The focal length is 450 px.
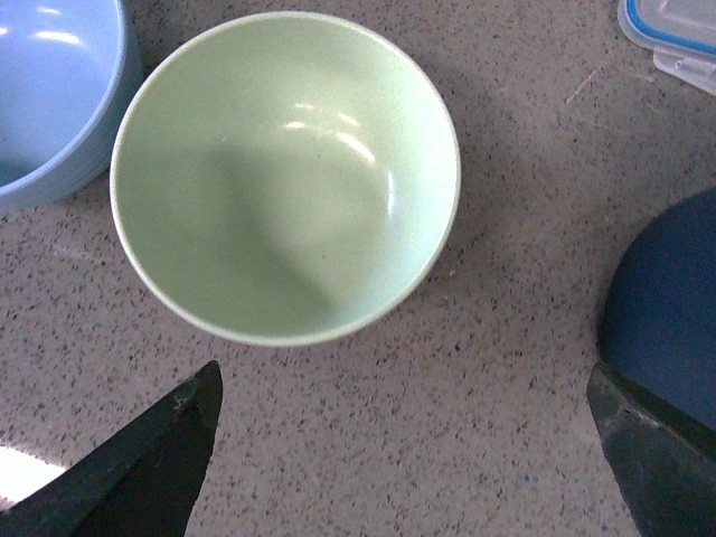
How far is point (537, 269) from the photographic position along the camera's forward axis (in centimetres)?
22.2

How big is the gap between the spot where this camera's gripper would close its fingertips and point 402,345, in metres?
0.118

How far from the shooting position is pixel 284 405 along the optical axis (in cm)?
21.2

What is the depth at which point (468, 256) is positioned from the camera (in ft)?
0.732

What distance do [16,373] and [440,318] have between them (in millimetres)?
208

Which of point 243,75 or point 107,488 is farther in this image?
point 243,75

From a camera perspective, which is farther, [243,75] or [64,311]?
[64,311]

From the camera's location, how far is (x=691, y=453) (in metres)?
0.072

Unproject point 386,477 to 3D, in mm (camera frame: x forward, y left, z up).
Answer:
(208, -13, -95)

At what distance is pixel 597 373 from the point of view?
9.7 centimetres

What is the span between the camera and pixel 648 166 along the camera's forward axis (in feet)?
0.752

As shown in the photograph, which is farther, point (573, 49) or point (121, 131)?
point (573, 49)

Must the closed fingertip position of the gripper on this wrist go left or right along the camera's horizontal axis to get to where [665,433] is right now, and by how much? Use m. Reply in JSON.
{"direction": "right", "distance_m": 0.046}

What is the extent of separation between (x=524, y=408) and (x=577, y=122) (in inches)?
5.93

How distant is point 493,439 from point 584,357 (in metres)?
0.060

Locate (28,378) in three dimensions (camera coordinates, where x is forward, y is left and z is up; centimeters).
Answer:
(21.4, 16.0, -5.1)

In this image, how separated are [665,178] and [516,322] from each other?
0.360 ft

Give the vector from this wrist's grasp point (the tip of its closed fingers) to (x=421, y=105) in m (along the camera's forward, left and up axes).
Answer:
(0.077, -0.017, 0.090)

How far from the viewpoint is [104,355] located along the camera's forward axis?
0.706 feet

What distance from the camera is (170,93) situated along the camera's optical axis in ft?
0.590

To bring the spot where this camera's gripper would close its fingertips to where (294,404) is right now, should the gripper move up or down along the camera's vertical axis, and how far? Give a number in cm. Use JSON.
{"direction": "down", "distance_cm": 4.0}

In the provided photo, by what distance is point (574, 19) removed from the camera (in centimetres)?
24.2

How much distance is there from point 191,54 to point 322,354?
14.1cm

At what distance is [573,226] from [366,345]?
4.76 inches

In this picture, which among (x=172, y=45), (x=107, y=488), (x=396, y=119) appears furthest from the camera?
(x=172, y=45)

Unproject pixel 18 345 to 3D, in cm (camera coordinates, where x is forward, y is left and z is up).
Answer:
(21.6, 16.7, -3.5)

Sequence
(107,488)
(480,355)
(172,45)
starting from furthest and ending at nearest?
(172,45)
(480,355)
(107,488)
